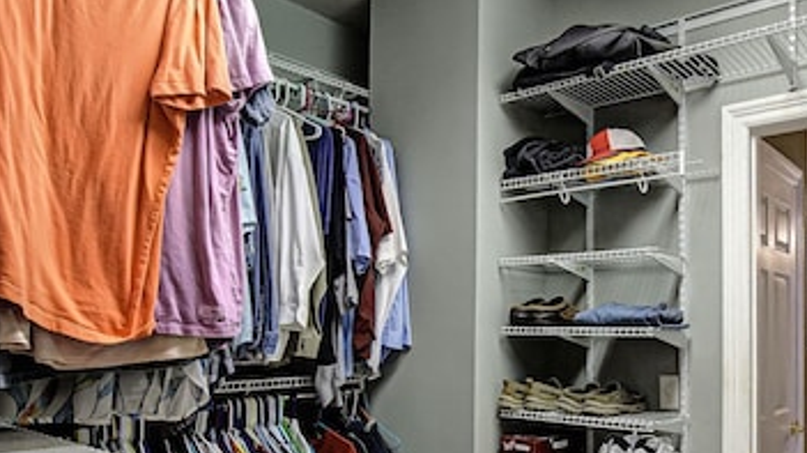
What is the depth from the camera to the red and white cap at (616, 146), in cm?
236.1
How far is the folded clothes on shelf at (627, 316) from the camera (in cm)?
222.5
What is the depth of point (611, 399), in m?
2.330
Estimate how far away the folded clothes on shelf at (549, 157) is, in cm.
245.5
